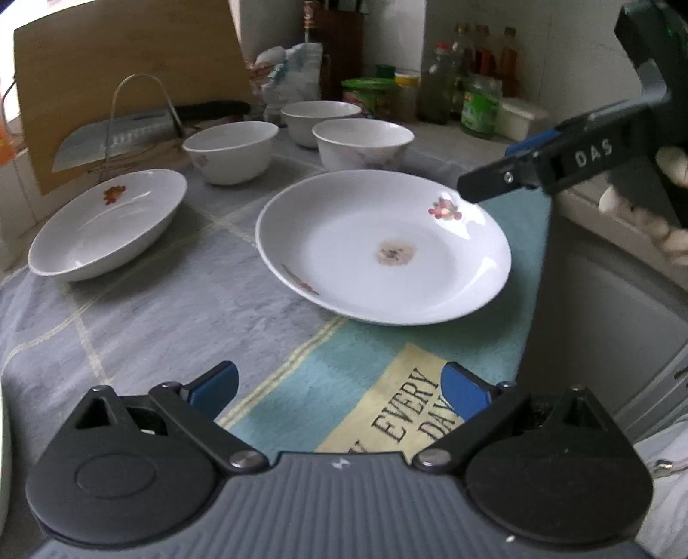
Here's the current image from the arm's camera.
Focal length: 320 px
Query: Out of the spot at pixel (278, 245) and the spot at pixel (353, 235), which one is the farther away?
Result: The spot at pixel (353, 235).
Query: Roughly how far is the spot at pixel (141, 50) from the spot at pixel (353, 235) in the actual scene, in metres?
Result: 0.396 m.
Query: Estimate how far the spot at pixel (139, 99) lies from the spot at pixel (76, 330) in the physical scene. I need it in metres.
Result: 0.309 m.
Query: The spot at pixel (141, 50) or the spot at pixel (76, 330): which one is nearer the camera?
Result: The spot at pixel (76, 330).
